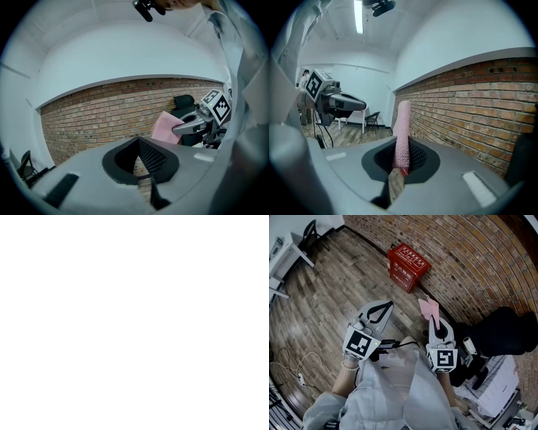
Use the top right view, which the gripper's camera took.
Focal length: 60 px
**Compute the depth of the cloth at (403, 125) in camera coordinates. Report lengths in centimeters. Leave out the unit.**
10.0

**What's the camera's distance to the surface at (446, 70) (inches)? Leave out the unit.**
19.3

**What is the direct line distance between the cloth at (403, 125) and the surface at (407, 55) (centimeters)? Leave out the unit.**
171.4

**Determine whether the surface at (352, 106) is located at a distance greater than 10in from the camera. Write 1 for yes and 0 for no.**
0

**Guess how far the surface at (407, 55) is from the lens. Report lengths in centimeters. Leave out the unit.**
128.0

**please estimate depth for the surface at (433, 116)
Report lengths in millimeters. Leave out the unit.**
679

